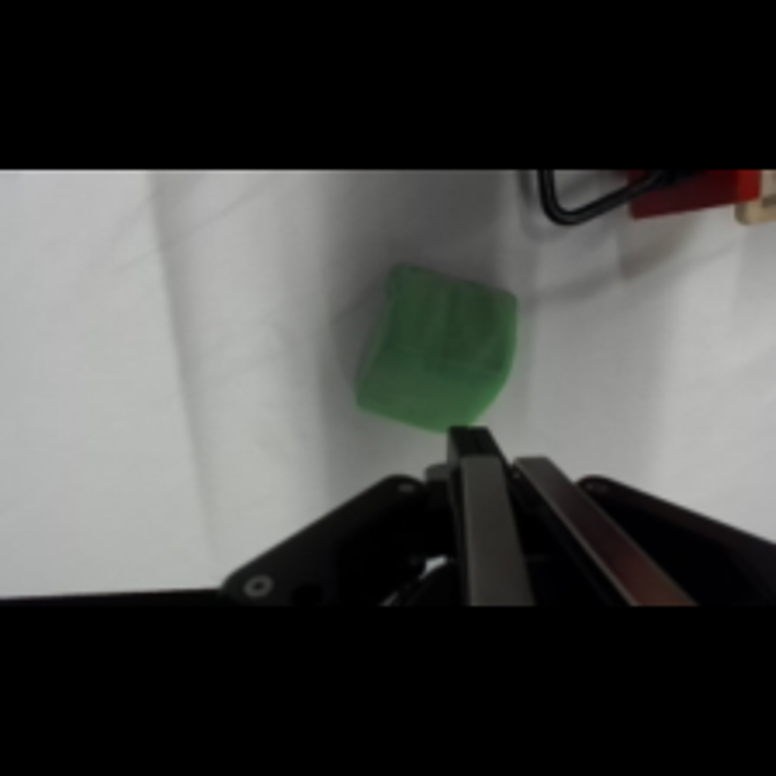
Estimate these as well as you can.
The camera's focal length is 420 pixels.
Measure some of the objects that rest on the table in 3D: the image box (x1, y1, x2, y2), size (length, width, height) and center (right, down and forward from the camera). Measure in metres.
- green cube: [357, 267, 516, 433]; [0.095, 0.084, 0.039]; [0.030, -0.022, 0.263] m

